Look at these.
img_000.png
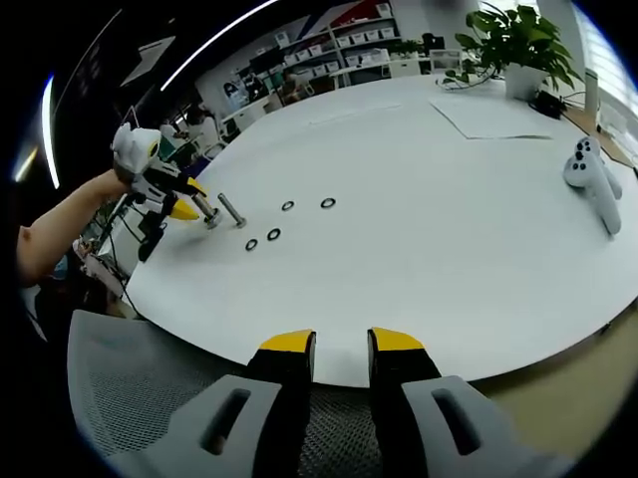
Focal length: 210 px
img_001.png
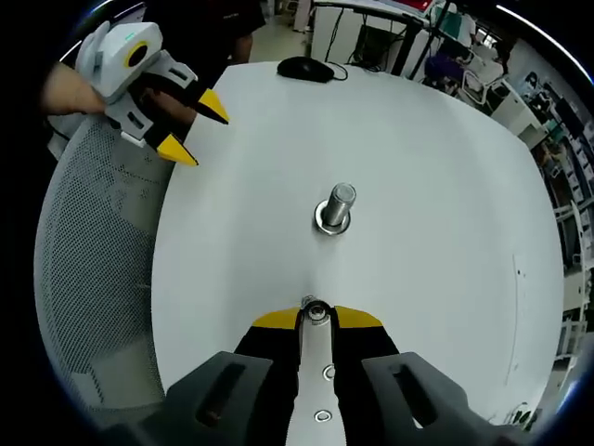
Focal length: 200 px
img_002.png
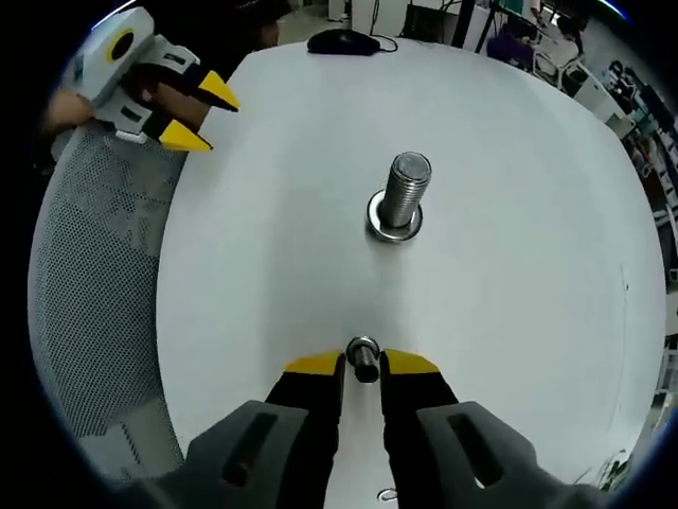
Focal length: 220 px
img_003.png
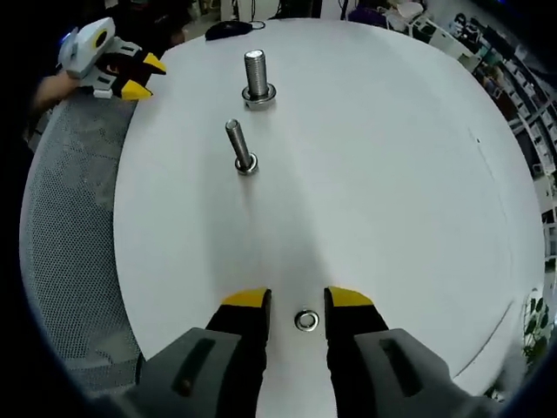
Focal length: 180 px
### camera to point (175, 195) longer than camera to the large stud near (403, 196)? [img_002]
Yes.

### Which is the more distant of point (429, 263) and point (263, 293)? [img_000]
Point (263, 293).

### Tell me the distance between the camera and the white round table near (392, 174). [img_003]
Around 6.6 inches.

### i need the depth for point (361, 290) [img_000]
Around 6.7 inches.

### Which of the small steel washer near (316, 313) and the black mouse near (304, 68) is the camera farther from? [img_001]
The black mouse.

